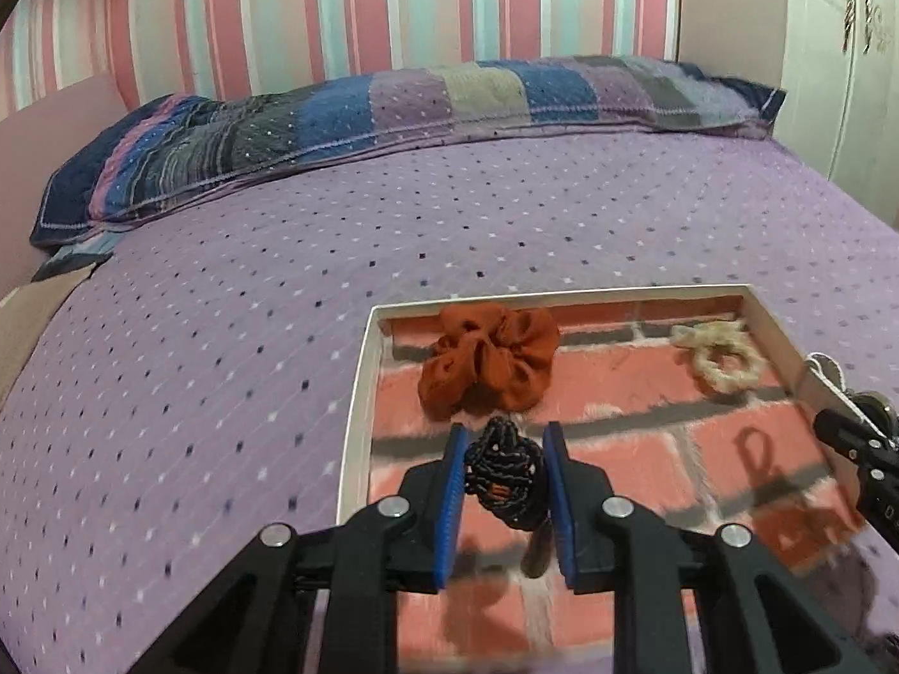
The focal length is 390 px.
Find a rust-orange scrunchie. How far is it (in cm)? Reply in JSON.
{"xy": [489, 365], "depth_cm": 23.9}
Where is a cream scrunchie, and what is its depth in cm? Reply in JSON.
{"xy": [717, 355], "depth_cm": 28.2}
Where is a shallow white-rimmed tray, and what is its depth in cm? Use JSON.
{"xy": [358, 397], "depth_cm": 23.1}
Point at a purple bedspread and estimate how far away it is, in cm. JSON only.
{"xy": [214, 307], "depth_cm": 35.9}
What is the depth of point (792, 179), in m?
0.667
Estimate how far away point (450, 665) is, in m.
0.140
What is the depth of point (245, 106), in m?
0.867
